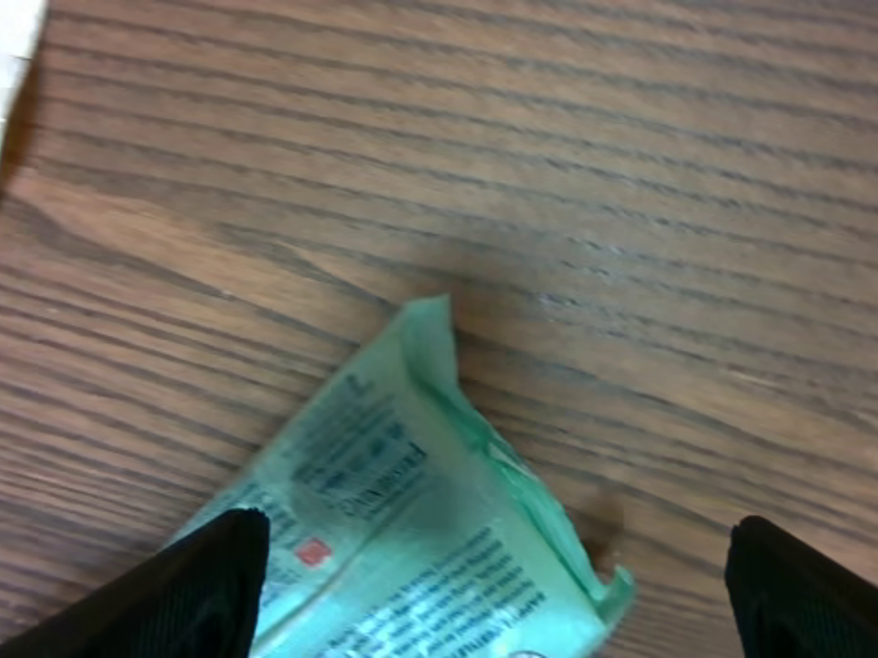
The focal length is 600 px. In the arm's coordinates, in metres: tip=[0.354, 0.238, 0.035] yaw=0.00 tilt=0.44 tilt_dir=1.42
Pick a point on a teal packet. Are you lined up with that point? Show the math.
Teal packet: pixel (430, 600)
Spot straight below the gripper: (488, 479)
Gap right in the image ≈ -0.012 m
Gap up in the image ≈ -0.021 m
Image right, in the arm's axes = (cos(yaw), sin(yaw)) = (cos(0.00), sin(0.00)) = (1.000, 0.000)
Image up, in the arm's axes = (-sin(yaw), cos(yaw)) = (0.000, 1.000)
Move = gap right · image right + gap up · image up = -0.012 · (1.000, 0.000) + (-0.021) · (0.000, 1.000) = (-0.012, -0.021) m
Goal = tip + move = (0.354, 0.238) + (-0.012, -0.021) = (0.342, 0.217) m
Length of the move = √((-0.012)² + (-0.021)²) = 0.024 m
Lined up (within 0.02 m)? 0.024 ≥ 0.02, so no
